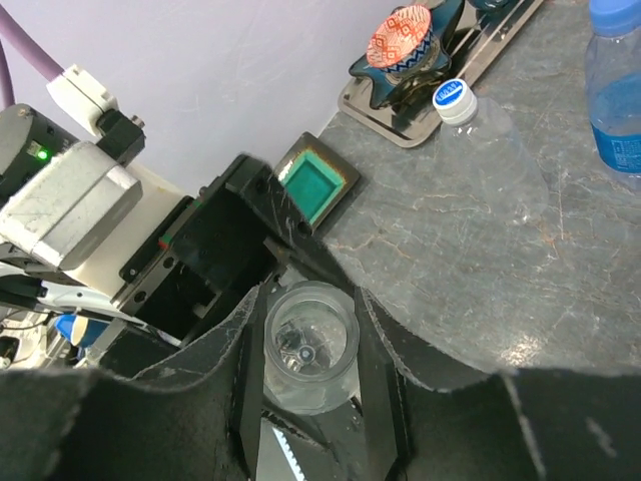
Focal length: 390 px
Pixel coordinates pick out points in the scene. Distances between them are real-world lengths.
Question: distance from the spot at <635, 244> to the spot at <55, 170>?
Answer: approx. 18.5 in

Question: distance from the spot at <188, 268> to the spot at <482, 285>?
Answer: approx. 14.4 in

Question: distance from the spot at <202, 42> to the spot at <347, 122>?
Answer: approx. 11.2 in

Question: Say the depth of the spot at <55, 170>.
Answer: approx. 5.4 in

